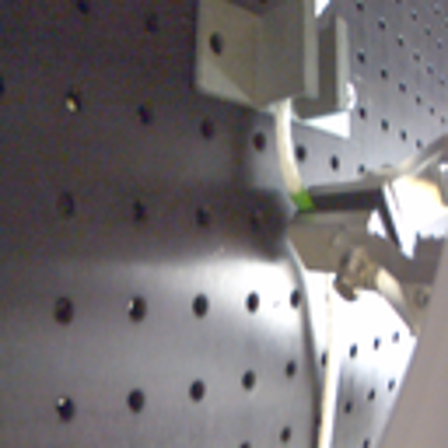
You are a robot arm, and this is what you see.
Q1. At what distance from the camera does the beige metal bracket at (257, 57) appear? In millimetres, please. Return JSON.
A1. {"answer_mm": 142}

